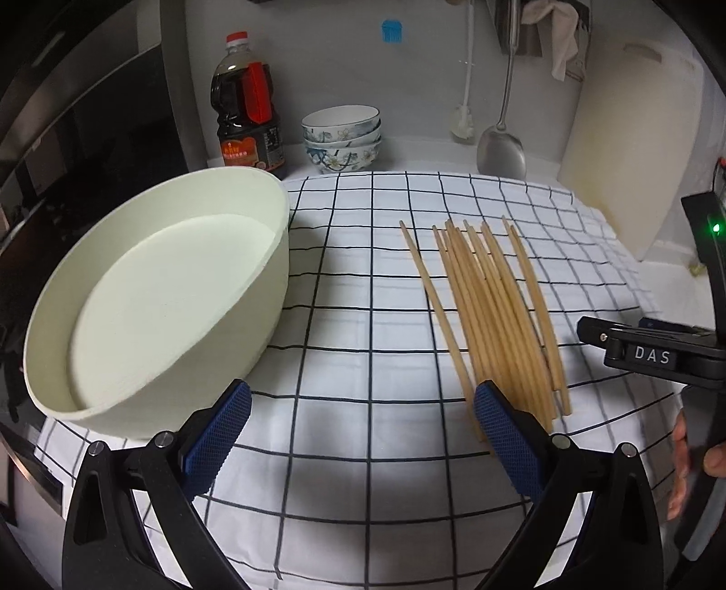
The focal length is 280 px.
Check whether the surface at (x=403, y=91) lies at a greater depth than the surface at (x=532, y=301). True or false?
True.
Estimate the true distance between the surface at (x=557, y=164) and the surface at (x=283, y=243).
Straight line: 59.5 cm.
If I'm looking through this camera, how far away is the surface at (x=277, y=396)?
Around 17.0 cm.
